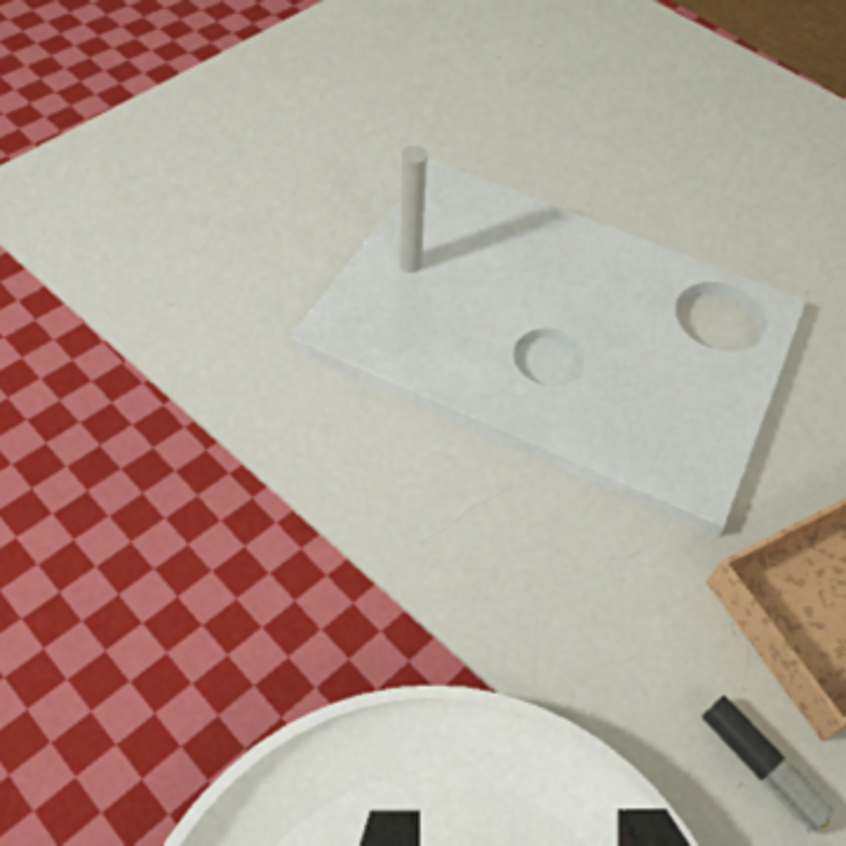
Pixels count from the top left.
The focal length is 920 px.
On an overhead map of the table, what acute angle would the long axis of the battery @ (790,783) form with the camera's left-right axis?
around 52°
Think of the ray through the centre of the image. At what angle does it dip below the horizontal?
around 55°
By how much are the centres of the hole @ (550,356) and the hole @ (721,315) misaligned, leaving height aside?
around 8cm
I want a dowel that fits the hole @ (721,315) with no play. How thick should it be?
around 4cm
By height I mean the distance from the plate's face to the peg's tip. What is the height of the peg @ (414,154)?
around 6cm
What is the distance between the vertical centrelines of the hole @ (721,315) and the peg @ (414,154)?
around 13cm
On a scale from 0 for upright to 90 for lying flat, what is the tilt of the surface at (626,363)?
around 90°
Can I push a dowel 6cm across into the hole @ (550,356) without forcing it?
nope
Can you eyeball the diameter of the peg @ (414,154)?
around 1cm
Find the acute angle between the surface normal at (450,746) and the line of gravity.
around 30°
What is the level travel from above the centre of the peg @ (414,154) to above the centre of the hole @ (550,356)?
around 7cm
